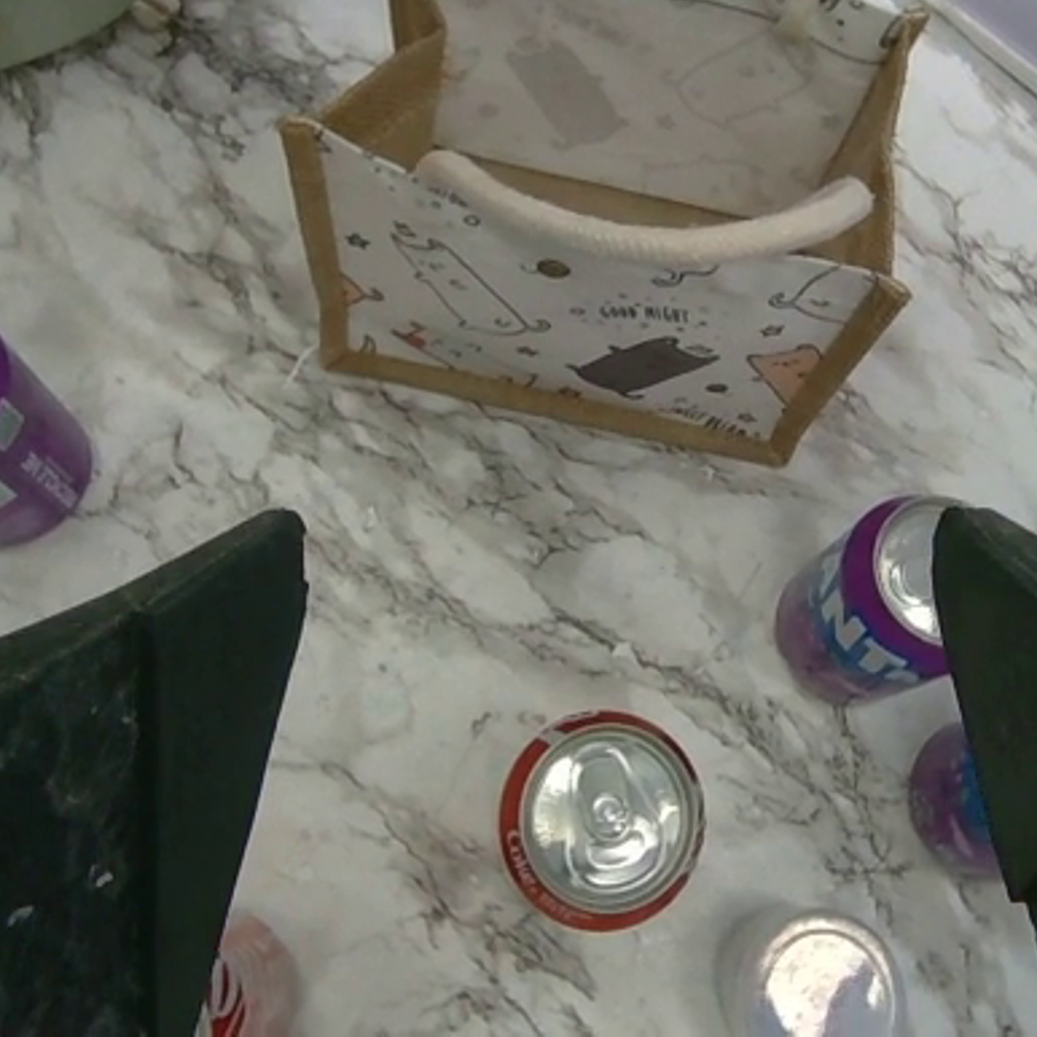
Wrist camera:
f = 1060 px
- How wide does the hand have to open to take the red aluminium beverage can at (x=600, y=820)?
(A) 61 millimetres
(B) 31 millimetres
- (A) 61 millimetres
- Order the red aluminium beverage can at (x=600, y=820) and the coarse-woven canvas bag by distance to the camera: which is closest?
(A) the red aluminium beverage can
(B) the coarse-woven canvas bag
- (A) the red aluminium beverage can
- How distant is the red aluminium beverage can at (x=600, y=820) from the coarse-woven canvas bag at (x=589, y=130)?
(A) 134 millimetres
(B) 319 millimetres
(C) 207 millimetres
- (B) 319 millimetres
